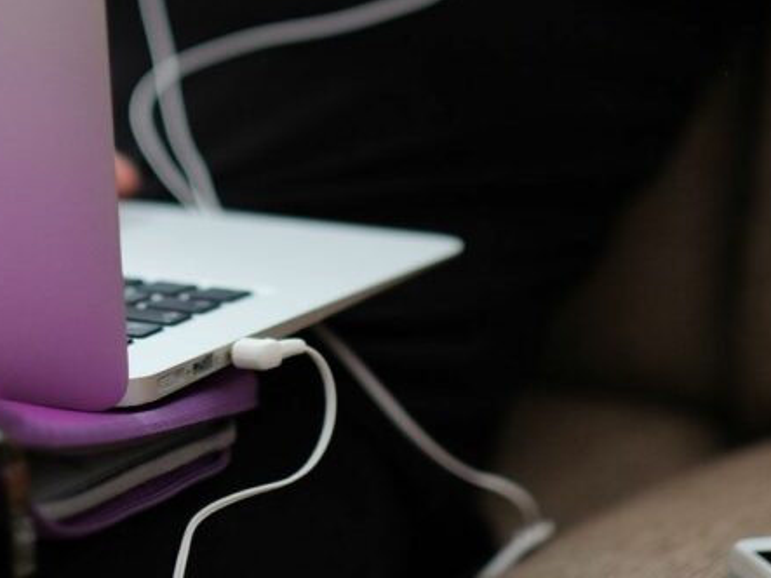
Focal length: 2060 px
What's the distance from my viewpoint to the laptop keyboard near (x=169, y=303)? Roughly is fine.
87 cm.

